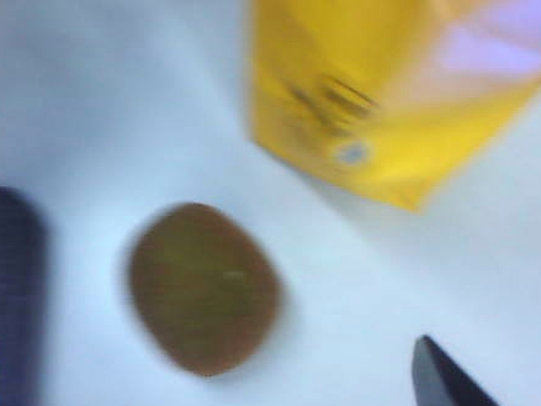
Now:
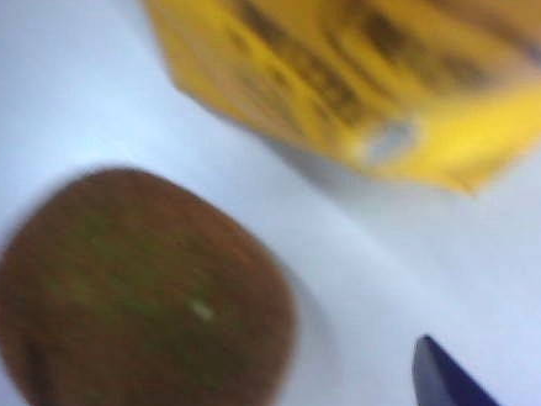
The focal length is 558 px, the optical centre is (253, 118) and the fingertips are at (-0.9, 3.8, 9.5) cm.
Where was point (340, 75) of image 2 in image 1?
[324, 114]
